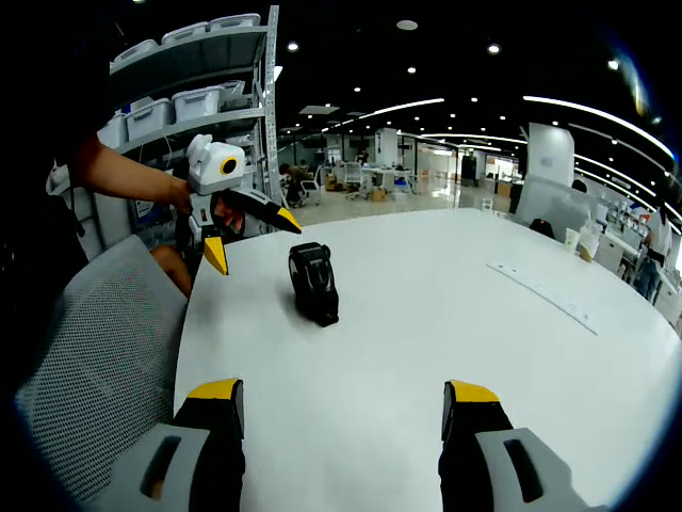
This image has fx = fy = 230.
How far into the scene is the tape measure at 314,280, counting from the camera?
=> roughly 0.9 ft
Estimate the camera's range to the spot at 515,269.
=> roughly 1.3 ft
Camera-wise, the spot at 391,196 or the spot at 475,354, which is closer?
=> the spot at 475,354
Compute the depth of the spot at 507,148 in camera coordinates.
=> roughly 13.4 ft
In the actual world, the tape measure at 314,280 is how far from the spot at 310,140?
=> roughly 19.0 ft
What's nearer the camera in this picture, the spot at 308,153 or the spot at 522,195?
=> the spot at 522,195
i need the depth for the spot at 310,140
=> roughly 16.2 ft
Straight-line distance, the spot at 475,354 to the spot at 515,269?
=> roughly 1.0 ft
